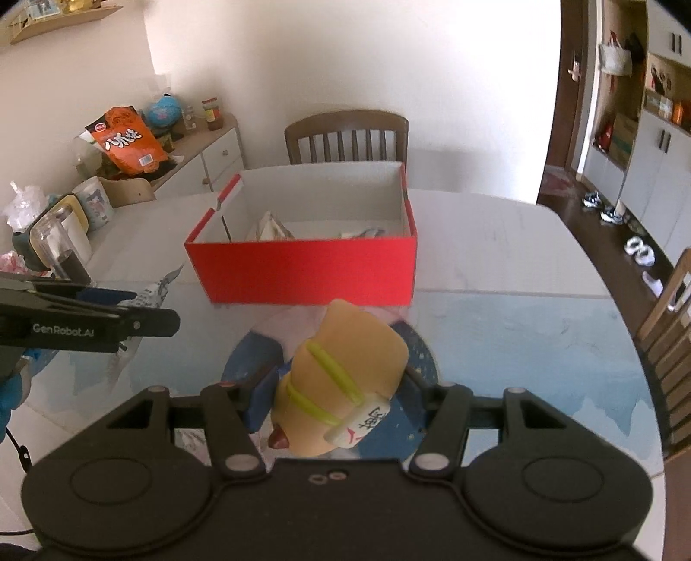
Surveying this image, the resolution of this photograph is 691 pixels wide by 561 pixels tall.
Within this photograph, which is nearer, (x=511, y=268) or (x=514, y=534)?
(x=514, y=534)

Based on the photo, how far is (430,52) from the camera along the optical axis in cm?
85.9

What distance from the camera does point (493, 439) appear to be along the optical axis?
262 mm

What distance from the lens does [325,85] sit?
3.308 feet

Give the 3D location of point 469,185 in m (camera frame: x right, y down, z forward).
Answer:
(0.545, -0.452, 1.216)

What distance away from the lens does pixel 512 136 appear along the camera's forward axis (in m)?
1.020

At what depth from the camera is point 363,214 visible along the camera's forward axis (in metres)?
0.539

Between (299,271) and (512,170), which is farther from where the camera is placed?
(512,170)

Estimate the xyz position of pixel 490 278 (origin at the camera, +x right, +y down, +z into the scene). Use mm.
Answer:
(216, -21, 424)

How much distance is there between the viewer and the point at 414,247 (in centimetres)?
33.3

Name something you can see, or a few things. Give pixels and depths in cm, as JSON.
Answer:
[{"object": "small blue globe", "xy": [164, 110], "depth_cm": 98.0}, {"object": "orange bag", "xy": [128, 143], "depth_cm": 65.0}, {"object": "low cabinet", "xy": [203, 156], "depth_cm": 95.4}]

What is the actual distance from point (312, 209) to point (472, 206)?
302 mm

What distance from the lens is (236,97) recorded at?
1.062 metres

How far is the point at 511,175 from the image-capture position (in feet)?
3.747

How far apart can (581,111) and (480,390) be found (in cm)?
309.8

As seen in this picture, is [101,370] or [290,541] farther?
[101,370]

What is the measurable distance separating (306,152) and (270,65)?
38.8cm

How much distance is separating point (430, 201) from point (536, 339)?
1.119ft
